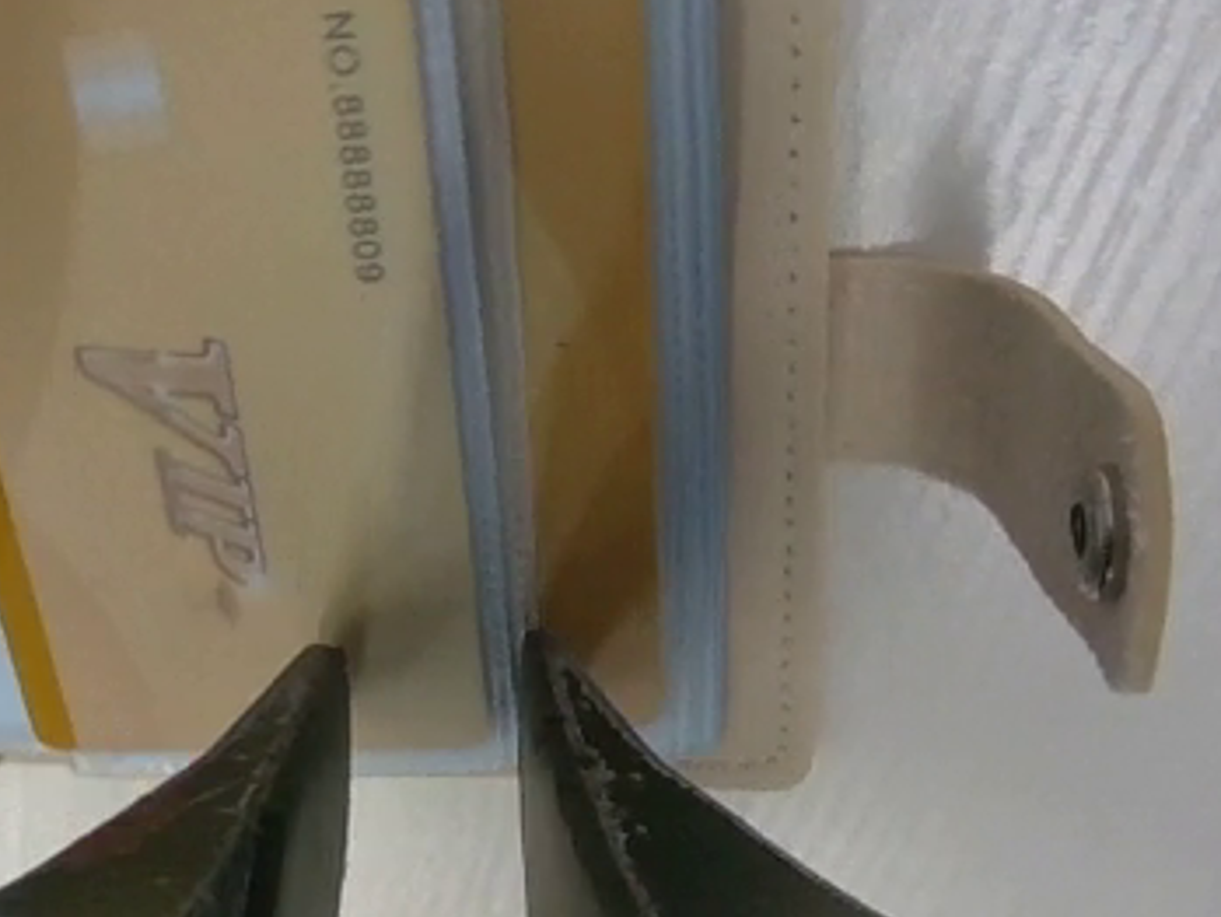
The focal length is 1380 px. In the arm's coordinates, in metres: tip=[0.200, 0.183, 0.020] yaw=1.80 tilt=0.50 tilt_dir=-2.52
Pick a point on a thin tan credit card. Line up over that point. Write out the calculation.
Thin tan credit card: pixel (155, 169)
Where the gripper would land: (435, 671)
Error right in the picture ~ -0.026 m
Error up in the picture ~ 0.053 m
Picture right, in the arm's axes = (cos(yaw), sin(yaw)) = (cos(1.80), sin(1.80)) = (-0.227, 0.974)
Picture up, in the arm's axes = (-sin(yaw), cos(yaw)) = (-0.974, -0.227)
Move = error right * picture right + error up * picture up = -0.026 * (-0.227, 0.974) + 0.053 * (-0.974, -0.227) = (-0.046, -0.037) m
New position = tip + move = (0.200, 0.183) + (-0.046, -0.037) = (0.154, 0.146) m
Distance to move = sqrt((-0.046)**2 + (-0.037)**2) = 0.059 m
Lined up before the move (within 0.02 m)? 0.059 >= 0.02, so no
